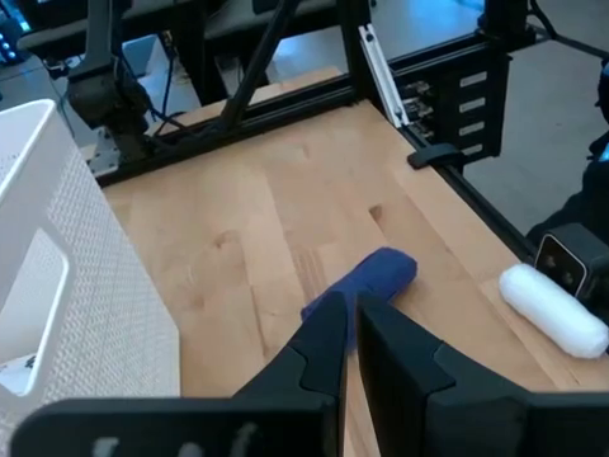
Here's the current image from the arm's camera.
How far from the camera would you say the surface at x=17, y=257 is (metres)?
0.166 metres.

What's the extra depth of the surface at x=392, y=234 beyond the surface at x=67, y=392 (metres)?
0.225 metres.

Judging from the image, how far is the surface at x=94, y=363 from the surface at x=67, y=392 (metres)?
0.030 metres.

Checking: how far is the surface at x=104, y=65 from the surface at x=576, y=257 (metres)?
0.568 metres.

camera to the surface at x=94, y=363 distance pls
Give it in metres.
0.208 metres.

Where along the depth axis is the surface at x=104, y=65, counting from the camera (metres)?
0.537 metres.

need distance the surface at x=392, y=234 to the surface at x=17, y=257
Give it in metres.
0.312 metres.

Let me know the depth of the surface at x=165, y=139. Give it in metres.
0.626 metres.

